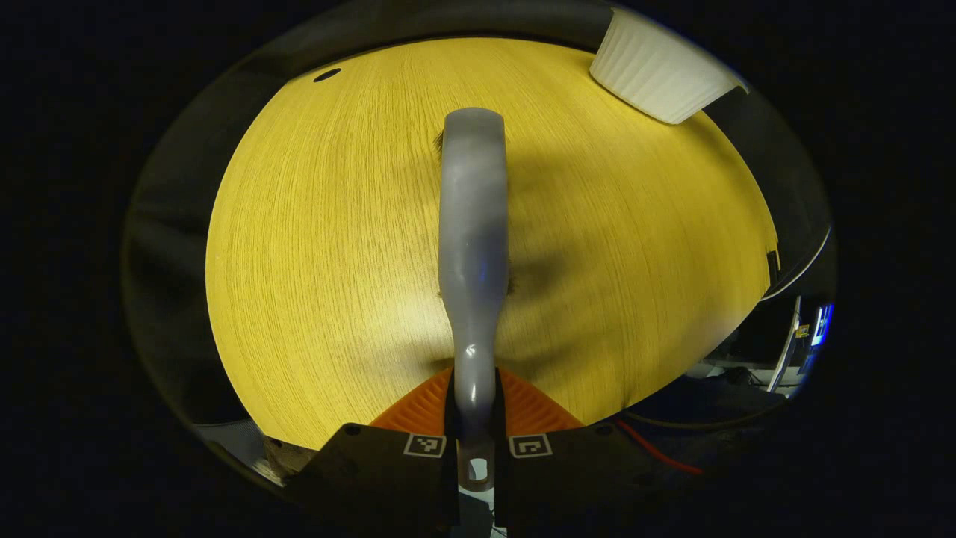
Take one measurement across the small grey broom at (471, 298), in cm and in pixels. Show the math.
Actual span ~ 2.9 cm
Edge pixels: (443, 298), (503, 298)
Span in the image = 503 - 443 = 60 px
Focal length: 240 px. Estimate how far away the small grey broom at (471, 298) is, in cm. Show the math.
Distance from the camera = focal length * actual span / span in the image = 240 * 2.9 / 60 = 11.6 cm
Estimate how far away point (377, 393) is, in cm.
14.2
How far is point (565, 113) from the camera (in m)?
0.18
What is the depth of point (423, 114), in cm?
16.8
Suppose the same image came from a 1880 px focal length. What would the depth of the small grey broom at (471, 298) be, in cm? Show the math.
Distance from the camera = focal length * actual span / span in the image = 1880 * 2.9 / 60 = 90.9 cm
